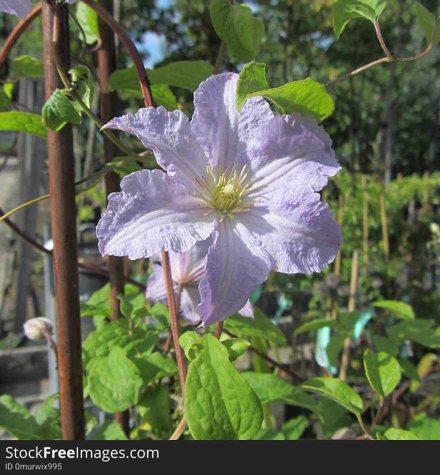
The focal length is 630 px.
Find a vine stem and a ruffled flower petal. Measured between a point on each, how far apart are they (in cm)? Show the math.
Vine stem: at (269, 359), depth ~ 50.9 cm
Ruffled flower petal: at (151, 218), depth ~ 35.7 cm
Offset in the image plane ~ 13.5 cm
Depth offset = 50.9 - 35.7 = 15.2 cm
Distance = sqrt(offset in the image plane**2 + depth offset**2) = sqrt(13.5**2 + 15.2**2) = 20.3 cm
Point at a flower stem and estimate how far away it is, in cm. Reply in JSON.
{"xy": [174, 320], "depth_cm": 40.5}
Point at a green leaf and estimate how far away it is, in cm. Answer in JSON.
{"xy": [219, 397], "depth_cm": 36.4}
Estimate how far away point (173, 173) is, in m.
0.365
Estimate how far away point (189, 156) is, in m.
0.376
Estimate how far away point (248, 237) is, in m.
0.372
